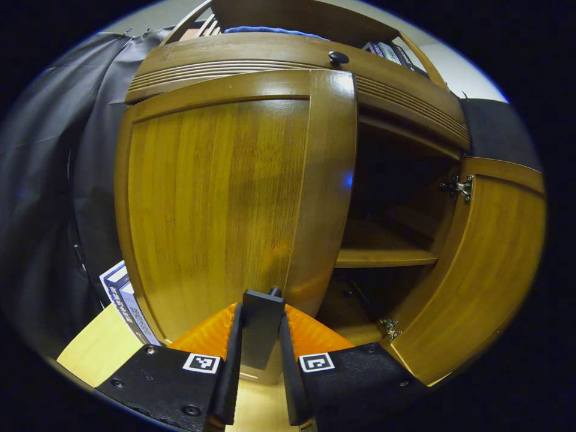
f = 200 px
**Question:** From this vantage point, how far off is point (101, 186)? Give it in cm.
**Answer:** 36.3 cm.

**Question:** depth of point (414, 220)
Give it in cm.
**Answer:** 36.0 cm.

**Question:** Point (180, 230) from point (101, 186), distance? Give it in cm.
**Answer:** 50.9 cm.

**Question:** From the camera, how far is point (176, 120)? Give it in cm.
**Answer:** 12.6 cm.

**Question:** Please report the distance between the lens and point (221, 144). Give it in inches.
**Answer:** 4.9 in.

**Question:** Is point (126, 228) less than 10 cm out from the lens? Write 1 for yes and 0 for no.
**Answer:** 0

